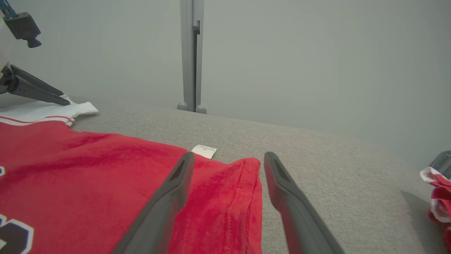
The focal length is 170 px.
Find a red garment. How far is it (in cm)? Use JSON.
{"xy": [82, 178], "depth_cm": 14.8}
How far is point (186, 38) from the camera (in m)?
0.532
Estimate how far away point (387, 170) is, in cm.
24.7
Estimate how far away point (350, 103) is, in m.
0.563
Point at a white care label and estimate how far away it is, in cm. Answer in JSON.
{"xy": [205, 151], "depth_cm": 21.3}
